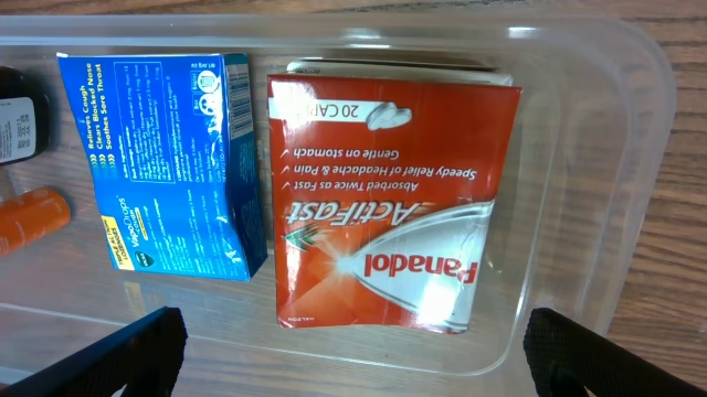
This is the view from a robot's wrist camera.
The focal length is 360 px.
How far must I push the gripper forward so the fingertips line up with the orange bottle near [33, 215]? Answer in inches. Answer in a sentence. The axial distance from the jaws to the orange bottle near [33, 215] is 5 in.
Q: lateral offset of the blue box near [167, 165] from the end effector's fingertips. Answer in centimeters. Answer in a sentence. Centering the tool tip on the blue box near [167, 165] calls for a sideways translation of 9 cm left.
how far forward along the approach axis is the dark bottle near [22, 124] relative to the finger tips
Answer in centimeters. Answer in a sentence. The gripper's remaining advance to be level with the dark bottle near [22, 124] is 12 cm.
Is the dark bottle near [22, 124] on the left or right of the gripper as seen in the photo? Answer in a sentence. In the photo, the dark bottle near [22, 124] is found to the left of the gripper.
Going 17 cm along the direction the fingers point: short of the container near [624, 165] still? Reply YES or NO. NO.
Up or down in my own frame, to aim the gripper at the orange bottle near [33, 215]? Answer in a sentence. In the gripper's frame, pointing straight at the orange bottle near [33, 215] requires the gripper to move down.
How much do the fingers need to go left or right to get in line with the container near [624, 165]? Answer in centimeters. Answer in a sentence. The side-to-side move that centers the gripper on the container near [624, 165] is 13 cm right.
